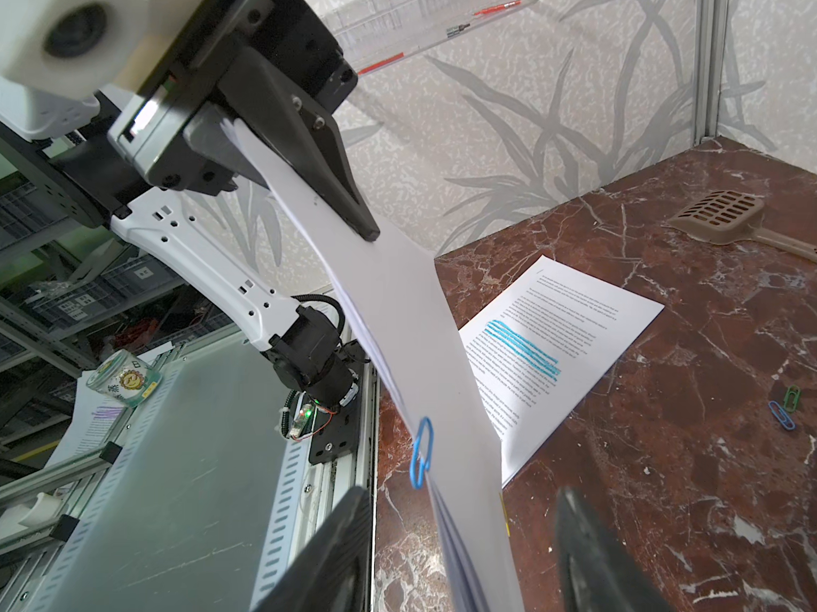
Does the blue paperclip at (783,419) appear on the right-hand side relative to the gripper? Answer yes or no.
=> yes
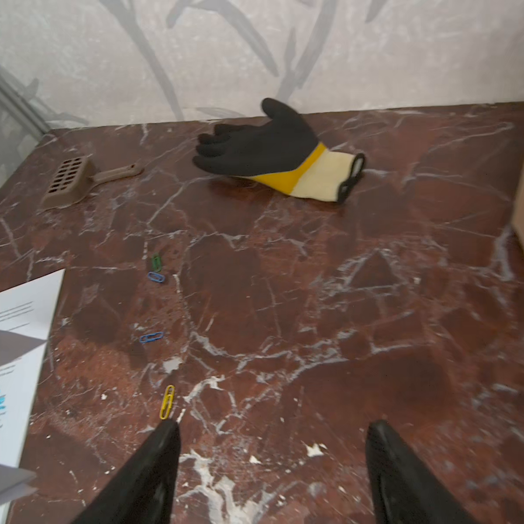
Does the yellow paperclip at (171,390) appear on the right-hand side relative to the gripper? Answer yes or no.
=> no
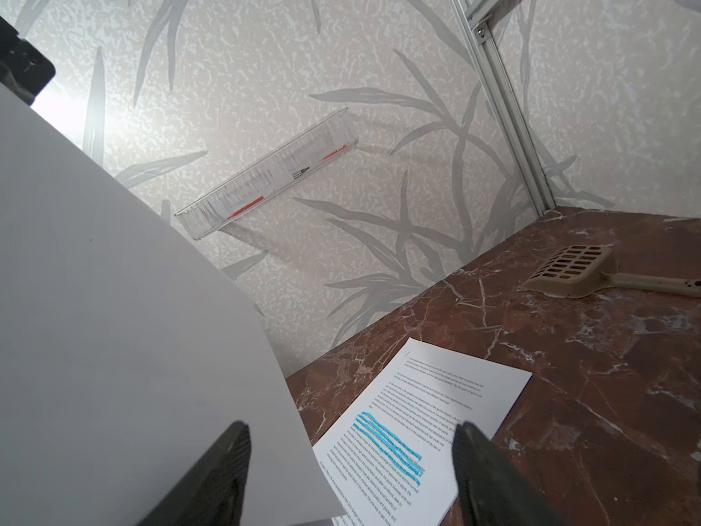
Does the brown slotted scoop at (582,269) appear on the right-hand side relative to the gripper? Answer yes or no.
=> yes
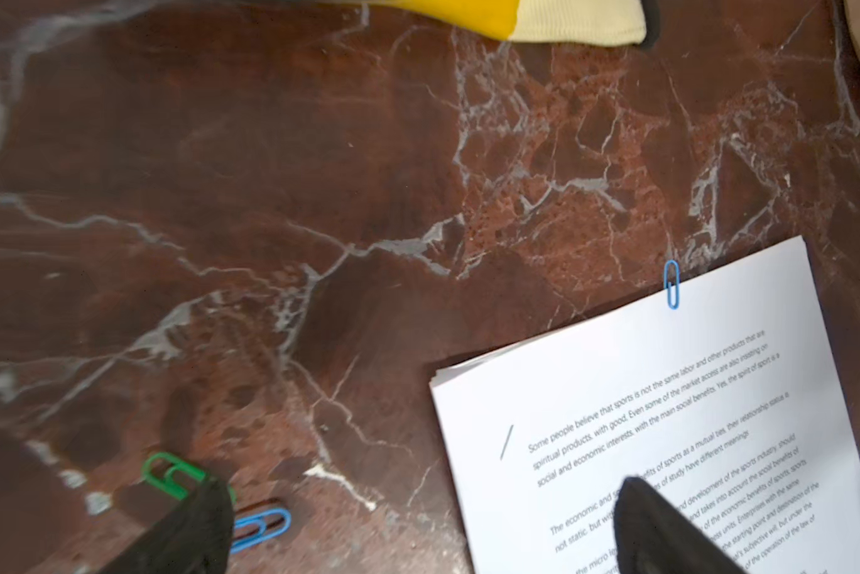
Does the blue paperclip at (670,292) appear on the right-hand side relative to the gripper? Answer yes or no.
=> yes
